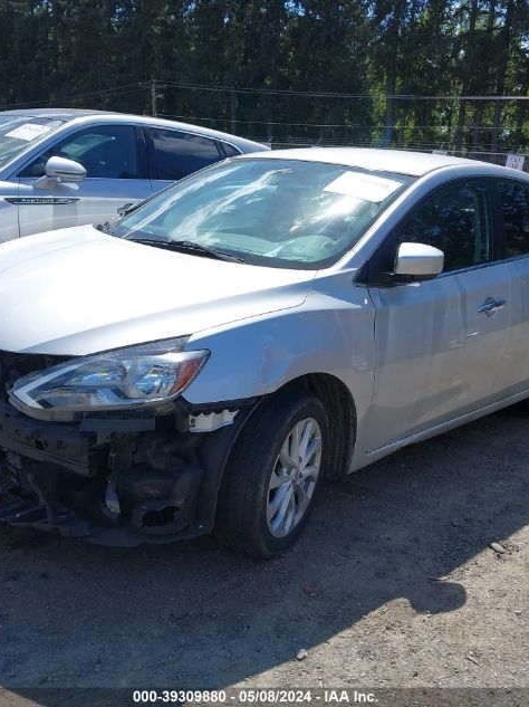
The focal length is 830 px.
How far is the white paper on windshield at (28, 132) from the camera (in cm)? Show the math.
Opposite edges: (5, 136), (51, 128)
Physical span ~ 38.9 cm
Span in the image = sqrt((51 - 5)**2 + (136 - 128)**2) = 47 px
Depth = focal length * physical span / span in the image = 830 * 38.9 / 47 = 687.0 cm
